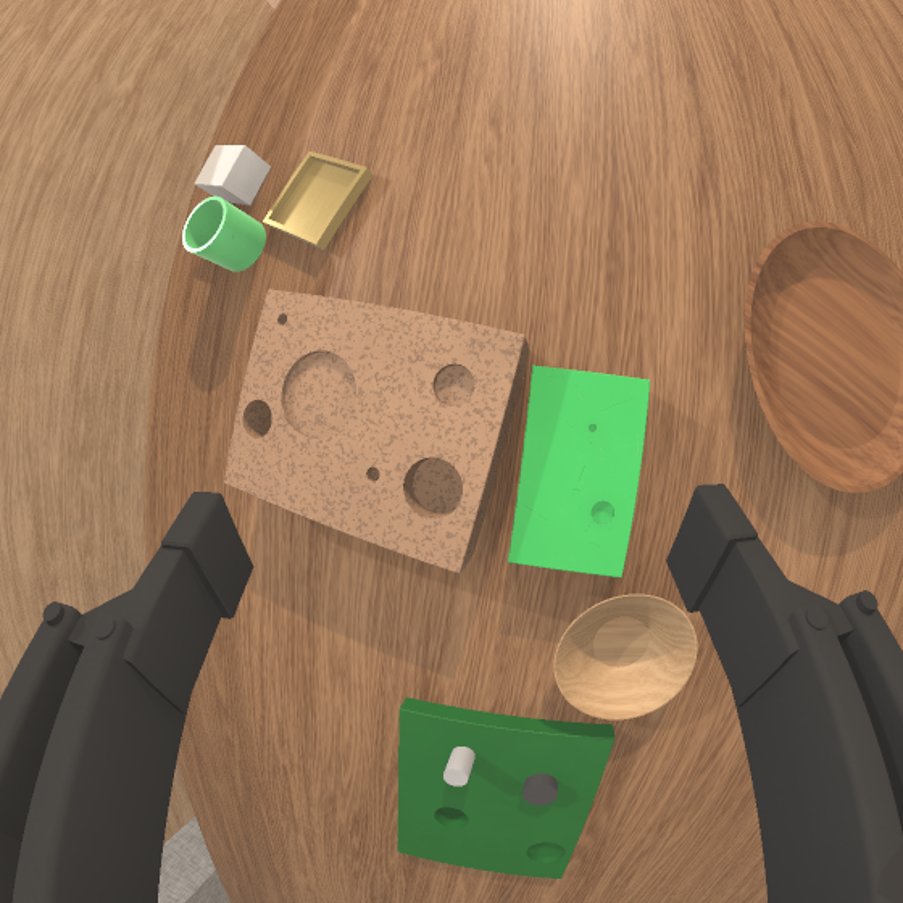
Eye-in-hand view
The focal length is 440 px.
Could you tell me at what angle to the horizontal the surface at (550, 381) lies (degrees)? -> 0°
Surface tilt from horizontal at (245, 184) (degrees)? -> 90°
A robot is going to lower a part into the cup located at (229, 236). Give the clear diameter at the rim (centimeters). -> 4.1 cm
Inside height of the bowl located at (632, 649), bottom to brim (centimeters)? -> 2.6 cm
